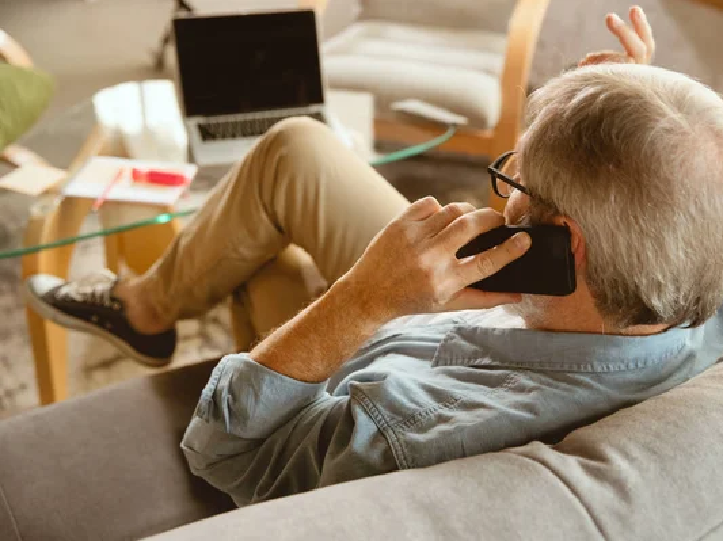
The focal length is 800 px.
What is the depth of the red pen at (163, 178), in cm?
175.6
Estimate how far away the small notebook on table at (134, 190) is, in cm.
173.7
